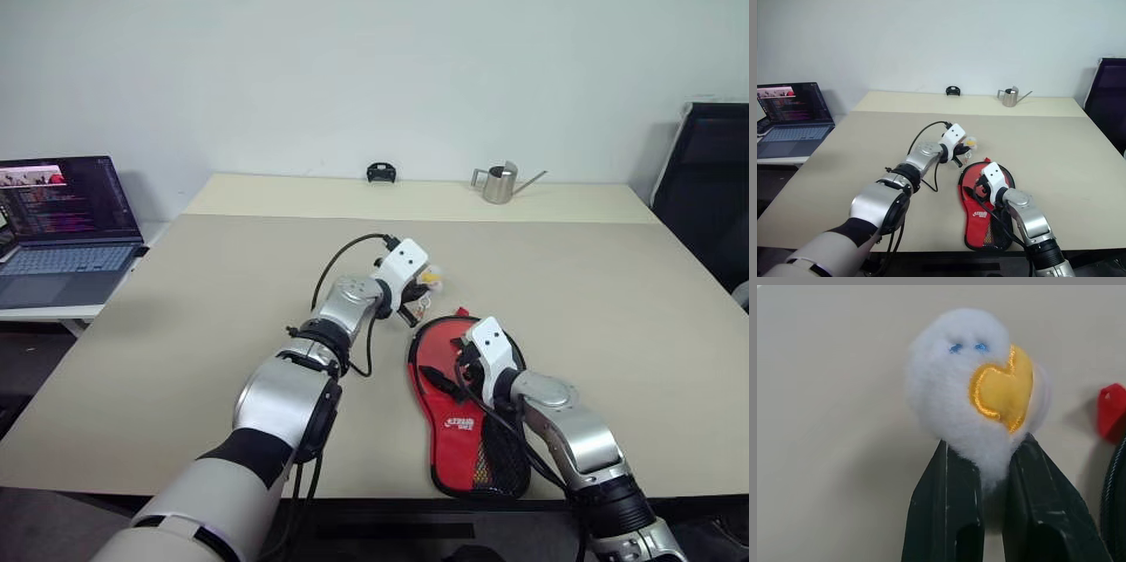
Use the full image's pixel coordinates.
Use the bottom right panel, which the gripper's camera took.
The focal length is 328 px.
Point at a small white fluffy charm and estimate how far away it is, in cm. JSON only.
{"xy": [973, 389], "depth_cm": 7.6}
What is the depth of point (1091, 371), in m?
0.168
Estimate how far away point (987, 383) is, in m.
0.077
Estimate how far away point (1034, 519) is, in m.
0.062
